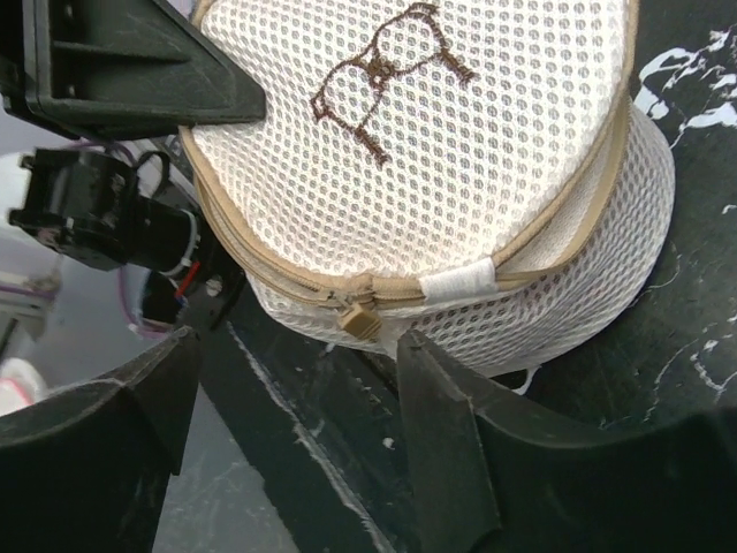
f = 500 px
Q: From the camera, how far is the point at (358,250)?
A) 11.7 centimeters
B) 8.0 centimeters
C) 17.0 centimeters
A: C
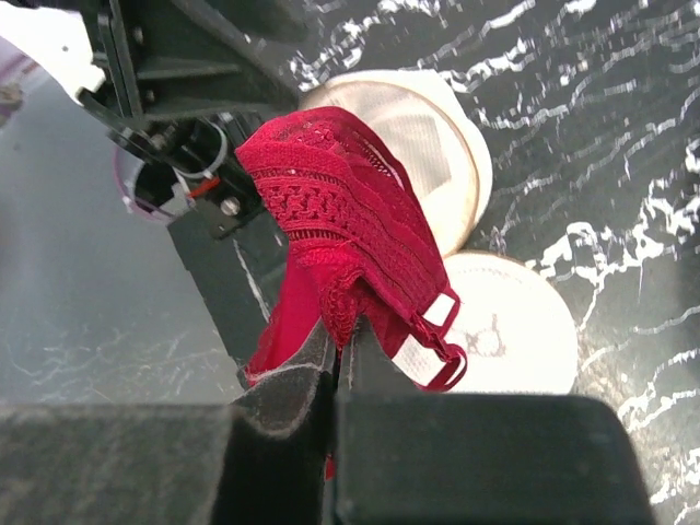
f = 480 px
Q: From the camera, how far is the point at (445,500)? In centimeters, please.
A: 2.9 centimeters.
